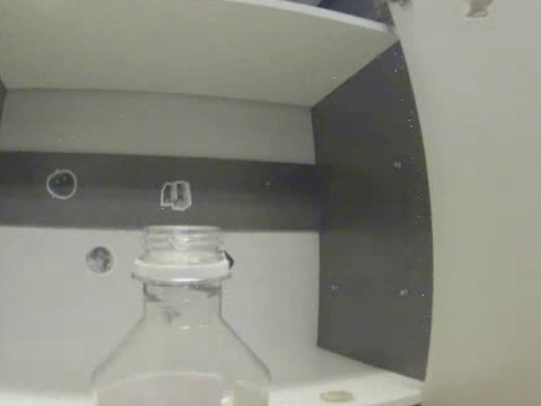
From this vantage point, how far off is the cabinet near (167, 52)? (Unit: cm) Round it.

It's about 50 cm away.

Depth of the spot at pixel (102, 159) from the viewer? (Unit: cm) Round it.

About 56 cm from the camera.

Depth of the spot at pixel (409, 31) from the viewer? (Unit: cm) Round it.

45 cm.

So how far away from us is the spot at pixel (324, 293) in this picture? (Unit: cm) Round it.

Depth: 64 cm.

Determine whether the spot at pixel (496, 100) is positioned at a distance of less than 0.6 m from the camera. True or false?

true

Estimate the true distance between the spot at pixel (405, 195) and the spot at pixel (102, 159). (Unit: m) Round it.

About 0.42 m apart.

